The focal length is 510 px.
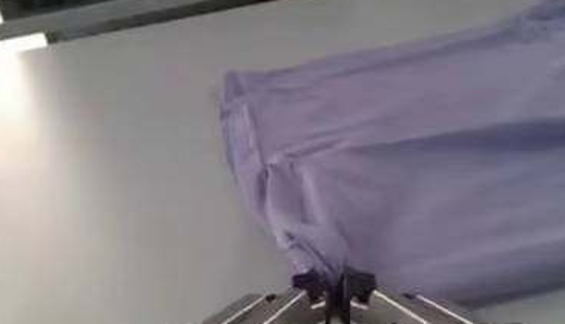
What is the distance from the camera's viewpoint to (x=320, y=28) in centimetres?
55.2

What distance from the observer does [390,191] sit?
276mm

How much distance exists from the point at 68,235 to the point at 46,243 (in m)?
0.013

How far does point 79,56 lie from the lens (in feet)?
2.019

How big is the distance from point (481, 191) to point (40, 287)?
0.815ft

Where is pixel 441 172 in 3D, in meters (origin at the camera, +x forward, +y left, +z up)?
(0.283, -0.090, -0.006)

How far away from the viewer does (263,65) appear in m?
0.497

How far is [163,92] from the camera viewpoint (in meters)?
0.481

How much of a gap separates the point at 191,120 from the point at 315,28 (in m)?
0.205

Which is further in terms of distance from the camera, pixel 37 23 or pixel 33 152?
pixel 37 23

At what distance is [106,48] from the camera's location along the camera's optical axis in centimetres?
62.6

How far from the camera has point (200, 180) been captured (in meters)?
0.347

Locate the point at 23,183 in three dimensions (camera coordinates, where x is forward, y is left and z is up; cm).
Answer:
(38.7, 19.4, -1.6)

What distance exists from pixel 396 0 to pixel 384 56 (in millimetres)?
185

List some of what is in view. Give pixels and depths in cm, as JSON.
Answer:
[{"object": "fabric", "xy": [530, 158], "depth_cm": 28.1}]

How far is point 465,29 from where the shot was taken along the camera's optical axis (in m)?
0.460

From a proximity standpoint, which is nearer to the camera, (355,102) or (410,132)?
(410,132)

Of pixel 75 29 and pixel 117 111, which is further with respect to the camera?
pixel 75 29
